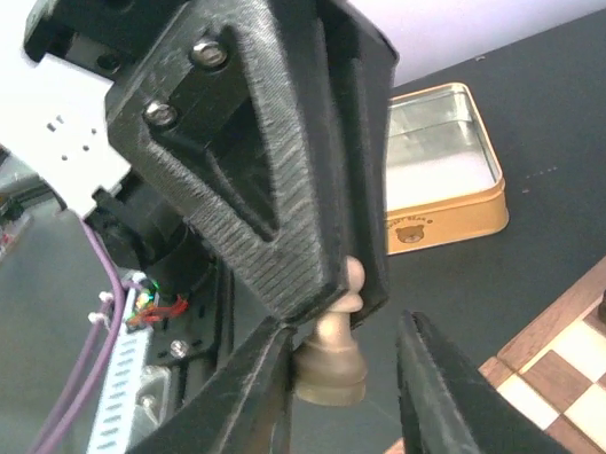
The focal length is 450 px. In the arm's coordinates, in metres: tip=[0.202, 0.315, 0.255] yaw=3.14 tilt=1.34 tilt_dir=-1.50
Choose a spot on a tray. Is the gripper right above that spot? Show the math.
Tray: at (445, 184)
Where the gripper would land: (345, 336)
Error right in the picture ≈ 0.040 m
Error up in the picture ≈ 0.317 m
Picture right, in the arm's axes = (cos(yaw), sin(yaw)) = (cos(3.14), sin(3.14)) = (-1.000, 0.002)
Picture up, in the arm's axes = (-sin(yaw), cos(yaw)) = (-0.002, -1.000)
Move = error right × picture right + error up × picture up = 0.040 × (-1.000, 0.002) + 0.317 × (-0.002, -1.000) = (-0.041, -0.317) m
Goal = tip + move = (0.202, 0.315) + (-0.041, -0.317) = (0.161, -0.002) m
Distance to move = √((-0.041)² + (-0.317)²) = 0.320 m
Lined up (within 0.02 m)? 0.320 ≥ 0.02, so no
